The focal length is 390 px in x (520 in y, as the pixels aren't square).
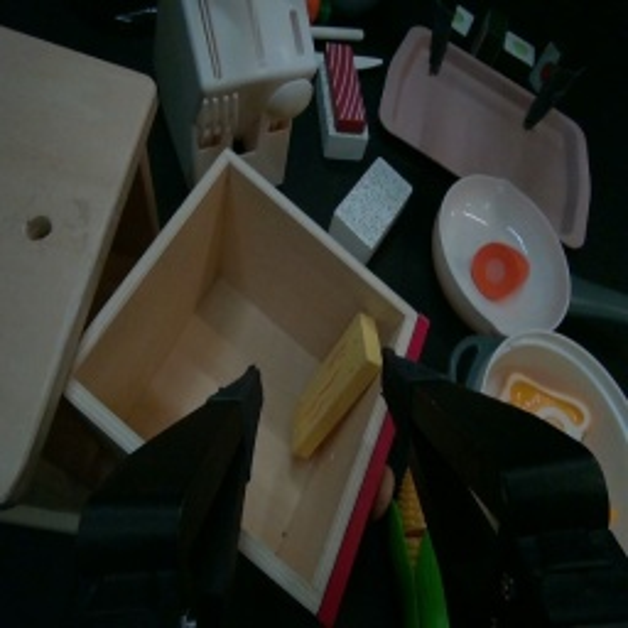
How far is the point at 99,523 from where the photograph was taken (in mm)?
70

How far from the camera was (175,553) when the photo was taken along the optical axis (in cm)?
6.9

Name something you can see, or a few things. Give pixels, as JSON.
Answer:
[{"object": "drawer", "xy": [234, 369]}]

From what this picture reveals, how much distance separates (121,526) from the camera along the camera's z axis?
0.069 metres

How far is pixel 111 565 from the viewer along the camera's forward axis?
2.70 inches

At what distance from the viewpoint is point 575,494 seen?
7.2 centimetres
